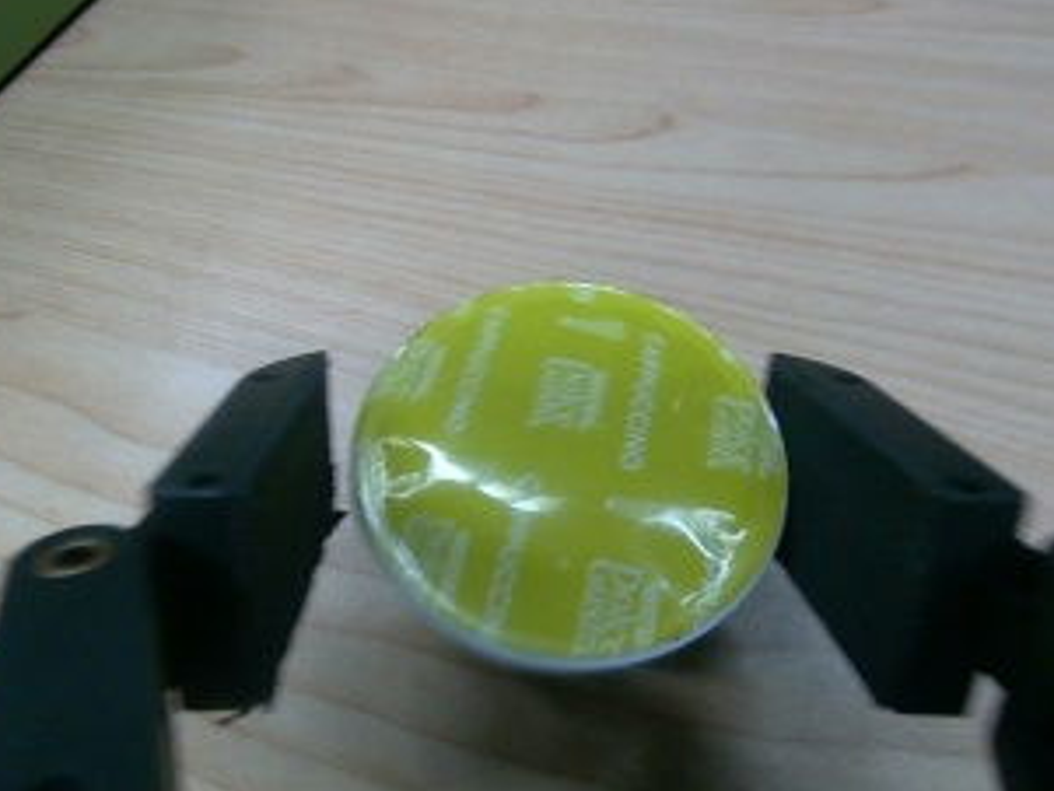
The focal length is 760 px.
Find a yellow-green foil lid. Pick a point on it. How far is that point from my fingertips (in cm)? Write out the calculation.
Where the fingertips would meet: at (528, 421), depth ≈ 11.2 cm
Yellow-green foil lid: at (569, 470), depth ≈ 7.5 cm
Ahead = object depth − fingertip depth = 7.5 − 11.2 = -3.7 cm
Right of the fingertips ≈ 0.1 cm
Down from the fingertips ≈ 0.3 cm
Total distance = √(ahead² + right² + down²) = √((-3.7)² + 0.1² + 0.3²) = 3.7 cm
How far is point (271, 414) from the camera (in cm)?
7.9
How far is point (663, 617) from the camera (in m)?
0.07
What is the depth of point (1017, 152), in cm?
16.7
